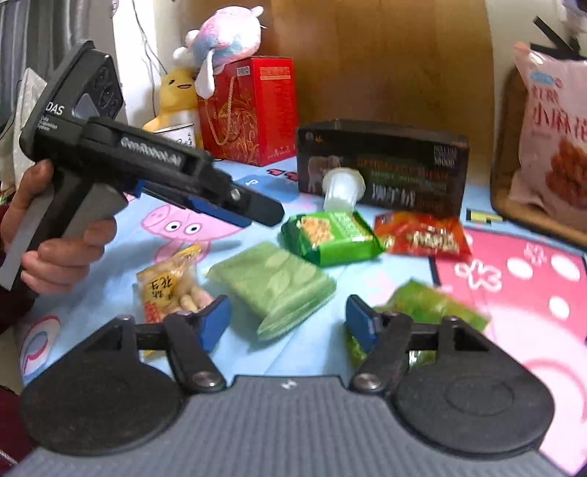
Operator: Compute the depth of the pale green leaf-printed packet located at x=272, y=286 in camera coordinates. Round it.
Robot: 0.15 meters
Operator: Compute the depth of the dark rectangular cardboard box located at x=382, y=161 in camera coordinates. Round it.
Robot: 0.27 meters
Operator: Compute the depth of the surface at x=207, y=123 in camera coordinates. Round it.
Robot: 0.54 meters
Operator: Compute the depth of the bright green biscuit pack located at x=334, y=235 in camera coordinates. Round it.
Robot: 0.22 meters
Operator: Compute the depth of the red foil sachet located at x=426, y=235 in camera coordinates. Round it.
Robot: 0.22 meters
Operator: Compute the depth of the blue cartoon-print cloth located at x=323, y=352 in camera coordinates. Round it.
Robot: 0.15 meters
